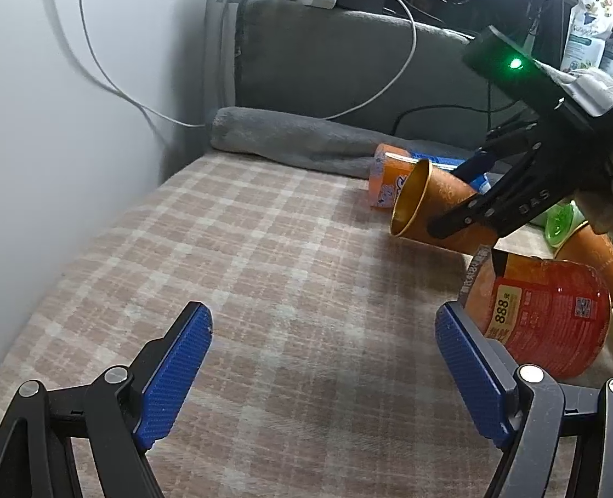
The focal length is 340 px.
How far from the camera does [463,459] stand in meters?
0.15

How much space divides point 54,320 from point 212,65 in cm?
38.1

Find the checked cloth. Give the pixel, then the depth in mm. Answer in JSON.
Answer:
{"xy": [249, 268], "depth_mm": 256}

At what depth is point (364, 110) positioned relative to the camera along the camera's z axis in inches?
15.59

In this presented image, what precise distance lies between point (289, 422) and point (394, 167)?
23.4 cm

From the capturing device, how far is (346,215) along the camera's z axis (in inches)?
12.97

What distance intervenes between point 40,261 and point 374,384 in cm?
29.5

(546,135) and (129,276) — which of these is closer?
(546,135)

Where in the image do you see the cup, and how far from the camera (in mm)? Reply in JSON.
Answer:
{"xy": [432, 207], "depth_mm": 248}

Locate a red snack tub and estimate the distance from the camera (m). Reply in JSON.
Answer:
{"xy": [544, 317], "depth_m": 0.155}

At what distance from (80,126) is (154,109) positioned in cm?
12.3

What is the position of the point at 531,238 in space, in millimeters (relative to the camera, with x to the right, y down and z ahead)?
(267, -7, 338)

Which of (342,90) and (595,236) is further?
(342,90)

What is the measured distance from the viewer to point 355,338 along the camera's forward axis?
216 mm

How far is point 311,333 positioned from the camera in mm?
216

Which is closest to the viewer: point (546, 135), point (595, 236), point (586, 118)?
point (586, 118)

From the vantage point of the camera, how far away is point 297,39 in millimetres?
360

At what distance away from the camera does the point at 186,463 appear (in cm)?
13.8

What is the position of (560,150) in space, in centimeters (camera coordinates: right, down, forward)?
(14.8, -5.4, 15.0)

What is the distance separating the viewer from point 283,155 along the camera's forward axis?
1.283 ft
